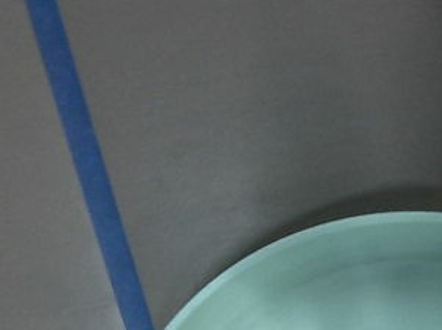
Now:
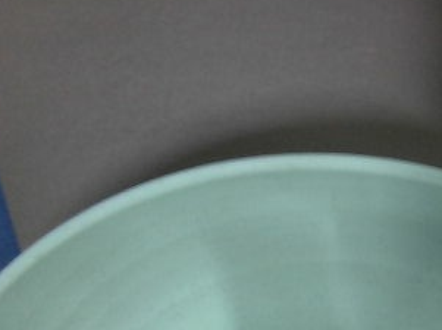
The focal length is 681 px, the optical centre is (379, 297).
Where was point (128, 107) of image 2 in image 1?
[216, 193]
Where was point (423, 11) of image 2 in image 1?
[409, 111]
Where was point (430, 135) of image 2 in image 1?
[422, 192]
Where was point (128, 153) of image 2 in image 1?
[217, 223]
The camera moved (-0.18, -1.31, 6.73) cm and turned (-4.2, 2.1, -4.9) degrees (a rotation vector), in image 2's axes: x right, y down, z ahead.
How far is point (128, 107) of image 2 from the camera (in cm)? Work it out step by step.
Same point in image 1: (216, 193)
Lens distortion: small
With the camera's turn undone = (216, 193) rotated by (4.2, -2.1, 4.9) degrees = (199, 125)
Parallax in x = 199 - 128 = 71 px
Pixels from centre = 199 - 379 = -180 px
Depth = (focal length * move right - pixels from centre * move ahead) / parallax = (681 * (-0.18) - (-180) * 6.73) / 71 = (-122.58 - (-1211.4)) / 71 = 1088.82 / 71 = 15.3 cm
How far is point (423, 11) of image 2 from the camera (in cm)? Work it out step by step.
Same point in image 1: (409, 111)
Lens distortion: small
With the camera's turn undone = (409, 111) rotated by (4.2, -2.1, 4.9) degrees = (403, 59)
Parallax in y = 59 - 11 = 48 px
Pixels from centre = 59 - 297 = -238 px
Depth = (focal length * move down - pixels from centre * move ahead) / parallax = (681 * (-1.31) - (-238) * 6.73) / 48 = (-892.11 - (-1601.74)) / 48 = 709.63 / 48 = 14.8 cm
